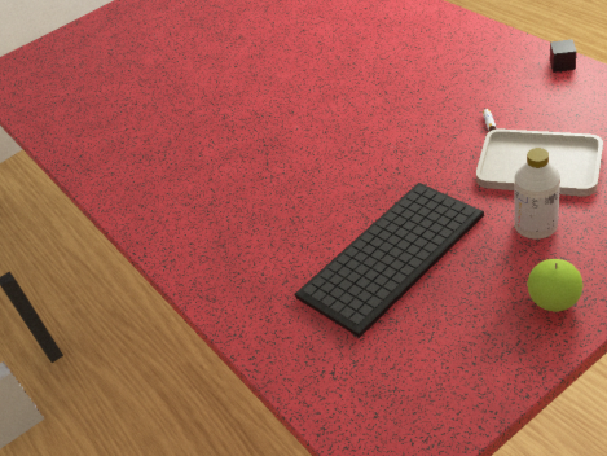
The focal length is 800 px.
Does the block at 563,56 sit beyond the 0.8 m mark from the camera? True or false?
True.

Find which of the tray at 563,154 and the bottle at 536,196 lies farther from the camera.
tray

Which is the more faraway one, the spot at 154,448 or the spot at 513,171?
spot at 154,448

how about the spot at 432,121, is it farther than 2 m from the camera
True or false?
False.

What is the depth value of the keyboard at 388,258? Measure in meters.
1.22

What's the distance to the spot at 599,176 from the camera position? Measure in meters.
1.29

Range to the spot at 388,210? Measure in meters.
1.30

